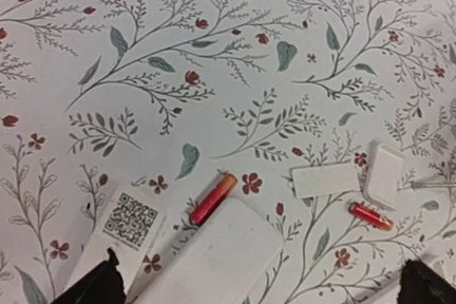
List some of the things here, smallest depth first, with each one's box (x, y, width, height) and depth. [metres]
white QR code card: [66, 186, 100, 105], 0.202 m
red cylinder: [189, 173, 49, 53], 0.244 m
red cylinder: [349, 203, 45, 28], 0.276 m
small white box: [291, 163, 69, 35], 0.282 m
small white box: [363, 144, 41, 66], 0.312 m

